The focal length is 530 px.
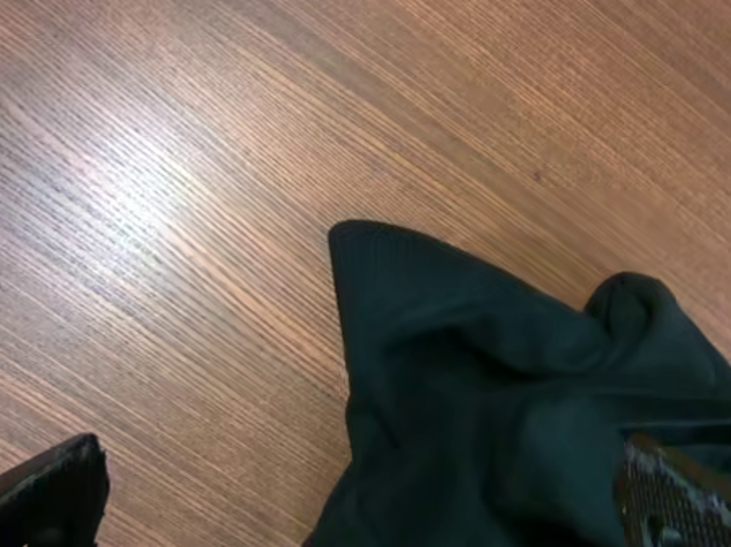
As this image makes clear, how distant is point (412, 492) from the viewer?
24.4 cm

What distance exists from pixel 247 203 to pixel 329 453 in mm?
126

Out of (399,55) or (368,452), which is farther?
(399,55)

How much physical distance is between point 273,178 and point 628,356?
0.200 metres

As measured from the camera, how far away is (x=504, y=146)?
289 millimetres

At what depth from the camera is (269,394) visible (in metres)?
0.245

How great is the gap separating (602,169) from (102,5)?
0.277 meters

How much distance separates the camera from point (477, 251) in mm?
277

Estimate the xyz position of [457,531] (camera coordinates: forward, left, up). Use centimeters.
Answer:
(24.5, -4.3, -12.1)

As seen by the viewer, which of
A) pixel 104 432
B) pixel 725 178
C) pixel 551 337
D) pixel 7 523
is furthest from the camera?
pixel 725 178

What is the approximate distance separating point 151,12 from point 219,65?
42 millimetres

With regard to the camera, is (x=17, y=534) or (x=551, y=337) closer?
(x=17, y=534)

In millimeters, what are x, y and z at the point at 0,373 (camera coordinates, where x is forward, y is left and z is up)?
(223, 156, -43)

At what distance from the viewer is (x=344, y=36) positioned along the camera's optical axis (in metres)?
0.279

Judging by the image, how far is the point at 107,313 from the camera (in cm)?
23.5

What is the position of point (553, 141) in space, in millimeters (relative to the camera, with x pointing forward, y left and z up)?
(296, -106, 74)

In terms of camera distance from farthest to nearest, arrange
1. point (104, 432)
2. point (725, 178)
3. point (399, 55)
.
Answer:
point (725, 178), point (399, 55), point (104, 432)

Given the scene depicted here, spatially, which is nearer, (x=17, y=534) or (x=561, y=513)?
(x=17, y=534)

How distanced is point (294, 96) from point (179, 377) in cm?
14.9

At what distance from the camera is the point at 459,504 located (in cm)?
24.7

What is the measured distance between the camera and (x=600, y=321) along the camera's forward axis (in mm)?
276

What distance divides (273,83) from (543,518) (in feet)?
0.819

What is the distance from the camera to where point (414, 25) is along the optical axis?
28.9cm
